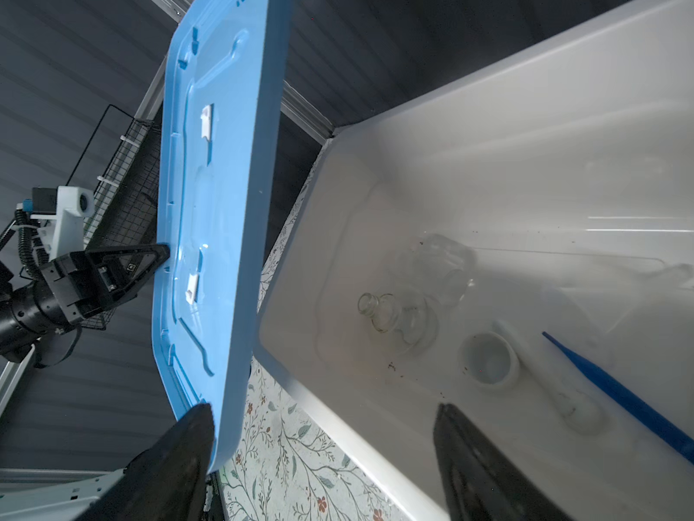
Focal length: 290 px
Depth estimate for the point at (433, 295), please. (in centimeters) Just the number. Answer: 35.4
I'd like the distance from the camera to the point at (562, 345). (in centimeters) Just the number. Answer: 25.2
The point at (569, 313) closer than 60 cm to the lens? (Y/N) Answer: Y.
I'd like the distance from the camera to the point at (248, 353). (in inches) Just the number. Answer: 6.7
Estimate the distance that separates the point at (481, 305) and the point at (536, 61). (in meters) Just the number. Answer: 0.206
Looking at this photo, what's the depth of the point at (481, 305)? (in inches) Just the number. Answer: 12.5
